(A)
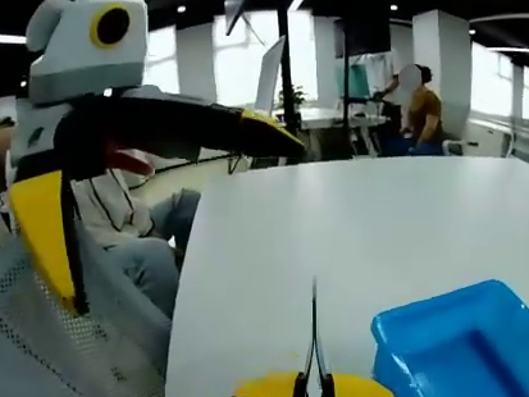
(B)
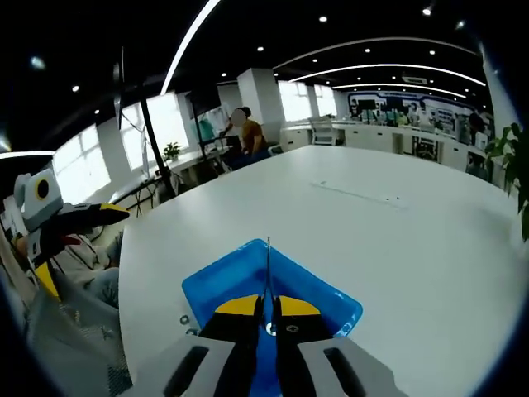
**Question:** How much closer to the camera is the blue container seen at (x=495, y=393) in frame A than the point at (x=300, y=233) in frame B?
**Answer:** 21.6 cm.

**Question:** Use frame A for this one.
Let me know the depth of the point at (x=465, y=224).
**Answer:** 32.7 cm.

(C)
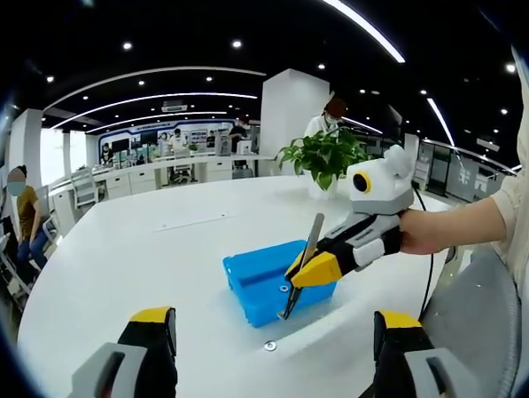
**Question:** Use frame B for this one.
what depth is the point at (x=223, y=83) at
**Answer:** 355.8 cm.

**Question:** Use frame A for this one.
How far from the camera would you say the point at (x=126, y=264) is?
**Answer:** 68.5 cm.

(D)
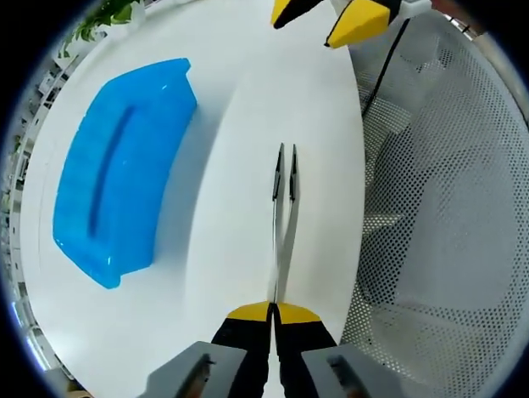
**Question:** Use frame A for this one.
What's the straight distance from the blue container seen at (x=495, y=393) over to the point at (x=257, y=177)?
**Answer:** 60.0 cm.

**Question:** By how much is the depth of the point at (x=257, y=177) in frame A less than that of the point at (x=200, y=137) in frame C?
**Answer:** 441.4 cm.

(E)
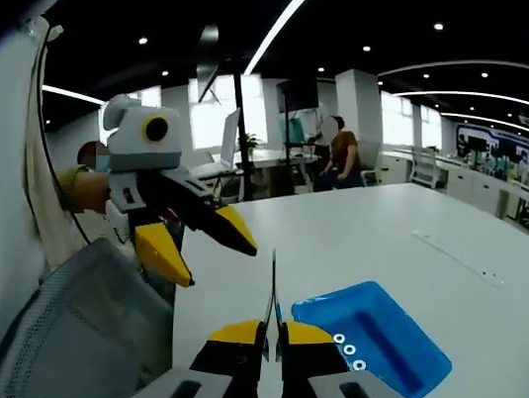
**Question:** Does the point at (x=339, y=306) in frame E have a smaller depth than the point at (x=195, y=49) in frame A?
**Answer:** Yes.

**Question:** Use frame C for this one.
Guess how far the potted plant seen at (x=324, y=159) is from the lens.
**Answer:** 67.3 cm.

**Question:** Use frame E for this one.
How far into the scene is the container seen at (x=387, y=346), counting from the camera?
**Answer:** 17.2 cm.

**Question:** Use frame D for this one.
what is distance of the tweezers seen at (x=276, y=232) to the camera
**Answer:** 12.7 cm.

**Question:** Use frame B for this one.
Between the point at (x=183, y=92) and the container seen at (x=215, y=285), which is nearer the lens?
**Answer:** The container seen at (x=215, y=285).

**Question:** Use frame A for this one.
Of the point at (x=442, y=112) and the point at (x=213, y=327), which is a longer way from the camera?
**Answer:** The point at (x=442, y=112).

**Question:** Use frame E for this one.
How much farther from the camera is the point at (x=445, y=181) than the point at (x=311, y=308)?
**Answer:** 166.0 cm.

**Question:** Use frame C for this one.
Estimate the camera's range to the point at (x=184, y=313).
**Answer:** 22.9 cm.

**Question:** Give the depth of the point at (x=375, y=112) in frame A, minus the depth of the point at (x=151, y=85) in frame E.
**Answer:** -139.9 cm.

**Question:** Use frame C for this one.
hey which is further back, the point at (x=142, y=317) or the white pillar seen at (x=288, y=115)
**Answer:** The white pillar seen at (x=288, y=115).

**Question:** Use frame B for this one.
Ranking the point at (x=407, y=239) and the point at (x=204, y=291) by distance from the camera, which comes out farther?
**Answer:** The point at (x=407, y=239).

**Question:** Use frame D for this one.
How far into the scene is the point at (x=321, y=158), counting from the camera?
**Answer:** 13.7 cm.

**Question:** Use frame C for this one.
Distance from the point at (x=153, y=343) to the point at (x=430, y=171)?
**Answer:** 643.6 cm.

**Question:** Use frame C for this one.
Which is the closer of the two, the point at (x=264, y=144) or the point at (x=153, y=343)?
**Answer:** The point at (x=153, y=343).

